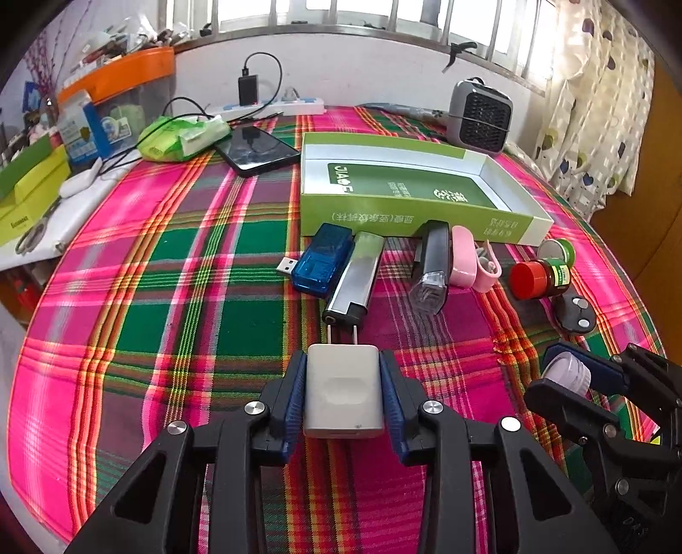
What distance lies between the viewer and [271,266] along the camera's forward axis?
168 millimetres

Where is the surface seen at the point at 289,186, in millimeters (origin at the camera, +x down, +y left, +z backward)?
(-99, 48, -234)

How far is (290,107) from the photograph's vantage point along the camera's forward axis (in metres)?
0.411

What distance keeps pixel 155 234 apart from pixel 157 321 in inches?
3.76

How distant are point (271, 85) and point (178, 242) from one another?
53.0 centimetres

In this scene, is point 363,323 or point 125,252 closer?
point 363,323

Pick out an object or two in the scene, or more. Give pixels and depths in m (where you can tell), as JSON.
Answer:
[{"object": "dotted curtain", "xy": [597, 107]}, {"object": "black charger", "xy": [248, 90], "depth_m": 0.381}, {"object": "small grey fan heater", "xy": [480, 115], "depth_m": 0.312}]

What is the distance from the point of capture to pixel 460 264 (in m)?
0.154

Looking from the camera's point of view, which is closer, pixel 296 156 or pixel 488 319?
pixel 488 319

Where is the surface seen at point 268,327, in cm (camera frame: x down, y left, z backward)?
(2.1, 3.9, -13.9)

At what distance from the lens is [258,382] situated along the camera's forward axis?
11.9 centimetres

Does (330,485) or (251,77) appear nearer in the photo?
(330,485)

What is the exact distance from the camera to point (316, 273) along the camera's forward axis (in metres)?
0.147

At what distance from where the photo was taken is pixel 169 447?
0.053m

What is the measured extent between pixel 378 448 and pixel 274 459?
0.056 meters

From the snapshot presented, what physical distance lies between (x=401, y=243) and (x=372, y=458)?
14.7 cm

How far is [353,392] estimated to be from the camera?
0.099 m

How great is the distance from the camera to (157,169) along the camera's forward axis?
266mm
